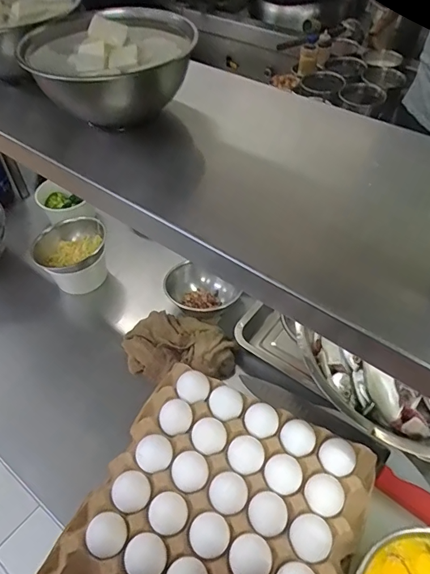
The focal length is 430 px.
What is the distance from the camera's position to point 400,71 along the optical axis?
1638 mm

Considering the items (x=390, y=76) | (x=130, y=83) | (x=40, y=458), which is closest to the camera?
(x=130, y=83)

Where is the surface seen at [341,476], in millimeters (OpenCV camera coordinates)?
(145, 217, 493)

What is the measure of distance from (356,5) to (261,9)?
1.585 ft

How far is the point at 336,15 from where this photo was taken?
218.9cm

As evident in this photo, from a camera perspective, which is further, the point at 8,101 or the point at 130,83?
the point at 8,101

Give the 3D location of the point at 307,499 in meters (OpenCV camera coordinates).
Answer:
(0.103, 0.235, 0.476)

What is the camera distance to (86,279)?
913 mm

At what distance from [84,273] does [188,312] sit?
243 millimetres

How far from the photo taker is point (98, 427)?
905 millimetres

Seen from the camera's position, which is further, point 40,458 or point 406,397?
point 40,458

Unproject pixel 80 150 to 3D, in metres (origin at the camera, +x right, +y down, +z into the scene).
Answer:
(-0.161, -0.164, 0.515)

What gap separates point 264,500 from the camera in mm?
473

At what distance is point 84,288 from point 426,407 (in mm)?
687

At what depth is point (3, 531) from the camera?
4.570 feet

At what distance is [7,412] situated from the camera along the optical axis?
0.906m

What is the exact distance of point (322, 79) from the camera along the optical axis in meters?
1.567

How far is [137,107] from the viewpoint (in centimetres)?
43.6

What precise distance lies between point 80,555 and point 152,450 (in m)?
0.124

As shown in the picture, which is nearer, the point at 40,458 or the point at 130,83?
the point at 130,83

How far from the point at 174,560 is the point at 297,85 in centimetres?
155.8

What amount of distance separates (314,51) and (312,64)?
0.043m

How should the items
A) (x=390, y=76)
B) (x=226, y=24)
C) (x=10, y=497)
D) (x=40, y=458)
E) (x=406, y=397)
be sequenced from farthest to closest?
(x=226, y=24) → (x=390, y=76) → (x=10, y=497) → (x=40, y=458) → (x=406, y=397)
